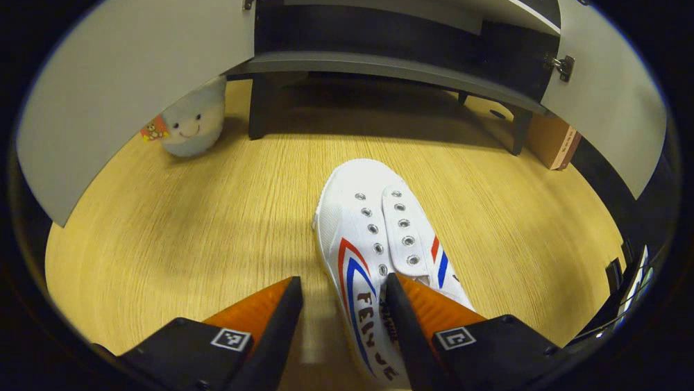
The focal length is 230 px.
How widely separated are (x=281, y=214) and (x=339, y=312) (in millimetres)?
104

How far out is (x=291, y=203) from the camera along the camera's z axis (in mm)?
198

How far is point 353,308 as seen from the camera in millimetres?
122

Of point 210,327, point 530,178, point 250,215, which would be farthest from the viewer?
point 530,178

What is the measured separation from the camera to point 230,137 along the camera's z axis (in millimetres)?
256

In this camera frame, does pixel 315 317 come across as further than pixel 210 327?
Yes

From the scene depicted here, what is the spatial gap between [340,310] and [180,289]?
0.13 m

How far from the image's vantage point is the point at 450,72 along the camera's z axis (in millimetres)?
220

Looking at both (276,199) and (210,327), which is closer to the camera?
(210,327)

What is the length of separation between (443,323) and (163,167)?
31.8 centimetres

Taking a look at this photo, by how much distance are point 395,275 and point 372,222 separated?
0.152 feet

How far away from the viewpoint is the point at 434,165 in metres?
0.26

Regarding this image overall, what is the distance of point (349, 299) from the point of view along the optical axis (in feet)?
0.41

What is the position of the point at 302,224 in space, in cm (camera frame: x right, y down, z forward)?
(-3.7, 2.8, 18.4)

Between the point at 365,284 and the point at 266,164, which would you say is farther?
the point at 266,164

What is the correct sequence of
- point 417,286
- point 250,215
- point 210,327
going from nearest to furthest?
point 210,327 → point 417,286 → point 250,215

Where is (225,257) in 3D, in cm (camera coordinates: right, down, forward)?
(-9.5, 5.7, 15.2)

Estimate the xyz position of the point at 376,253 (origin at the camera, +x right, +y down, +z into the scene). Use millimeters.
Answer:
(20, 45, 145)

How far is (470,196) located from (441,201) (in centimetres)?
4.3

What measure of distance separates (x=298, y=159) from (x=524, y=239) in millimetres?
277

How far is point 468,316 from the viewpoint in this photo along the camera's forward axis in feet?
0.28

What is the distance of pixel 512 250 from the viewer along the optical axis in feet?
0.58

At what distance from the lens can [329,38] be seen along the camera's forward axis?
30.9cm
